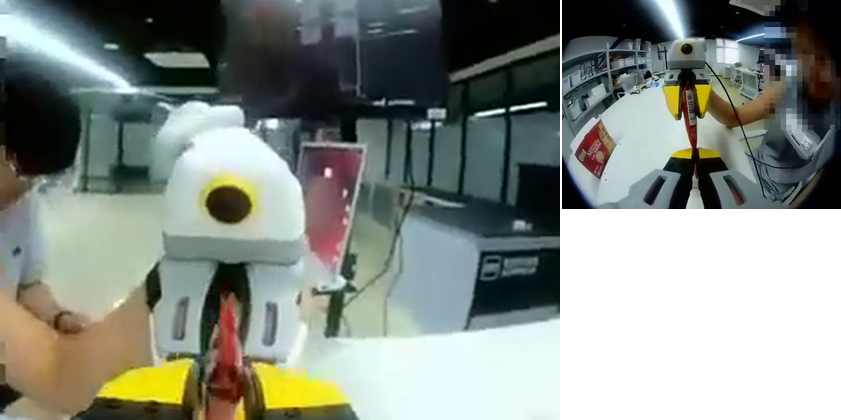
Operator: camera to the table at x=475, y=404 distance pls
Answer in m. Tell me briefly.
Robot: Roughly 0.49 meters.
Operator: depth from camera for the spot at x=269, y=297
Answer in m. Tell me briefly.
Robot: 0.20 meters, roughly.
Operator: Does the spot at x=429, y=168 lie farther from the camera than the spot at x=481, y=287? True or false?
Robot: True
